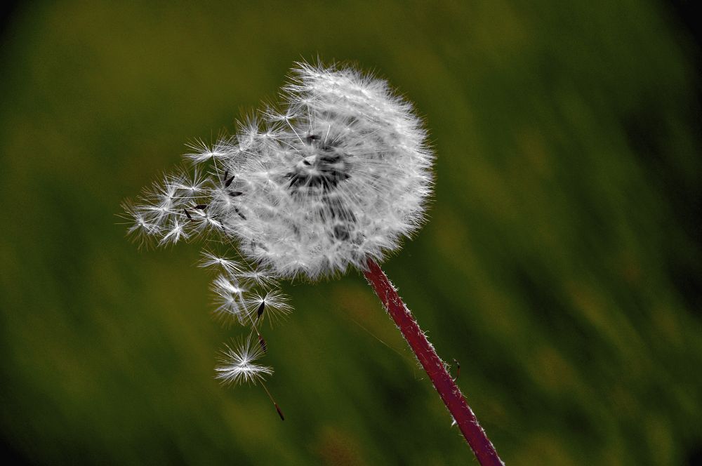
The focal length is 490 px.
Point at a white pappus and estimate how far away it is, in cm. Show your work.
Location: (298, 189)
Edge pixels: (144, 243), (422, 125)
Size in the image = √((422 - 144)² + (243 - 125)²) = 302 px
True size ≈ 5.5 cm
Distance = focal length · true size / size in the image = 490 · 5.5 / 302 = 8.9 cm
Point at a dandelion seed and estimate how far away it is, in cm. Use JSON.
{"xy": [242, 363], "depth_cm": 9.7}
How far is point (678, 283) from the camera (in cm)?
10.6
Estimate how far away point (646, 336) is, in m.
0.104
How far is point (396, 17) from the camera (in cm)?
10.7
